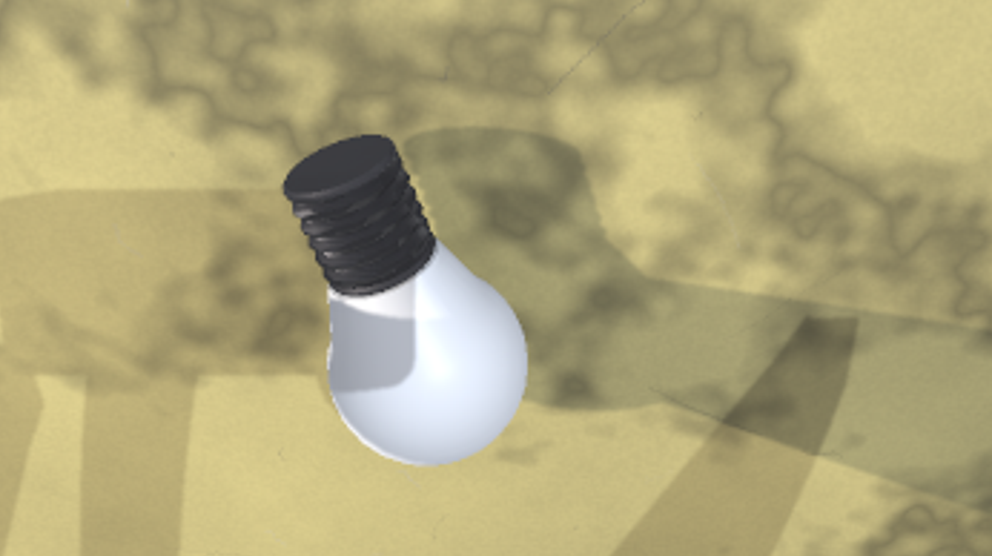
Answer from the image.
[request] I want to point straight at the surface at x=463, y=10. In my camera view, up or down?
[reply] up
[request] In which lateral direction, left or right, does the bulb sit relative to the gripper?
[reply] left
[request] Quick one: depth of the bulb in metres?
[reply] 0.107
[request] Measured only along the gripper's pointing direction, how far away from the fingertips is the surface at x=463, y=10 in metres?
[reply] 0.041
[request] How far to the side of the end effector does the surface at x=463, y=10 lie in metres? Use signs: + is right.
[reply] -0.005
